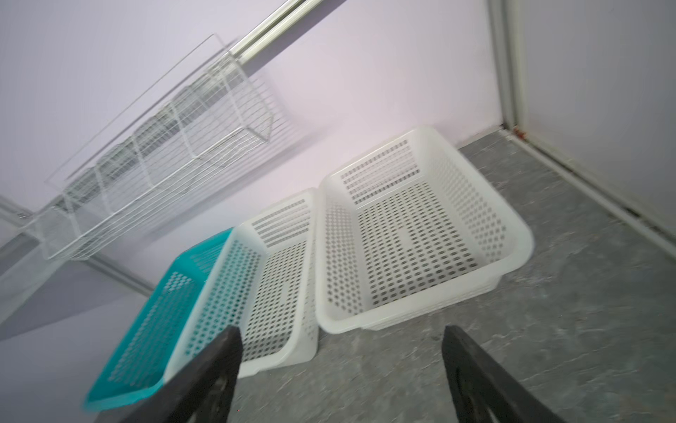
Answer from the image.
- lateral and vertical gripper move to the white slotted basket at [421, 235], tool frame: Right: 14.8 centimetres and down: 15.5 centimetres
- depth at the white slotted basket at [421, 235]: 42.9 centimetres
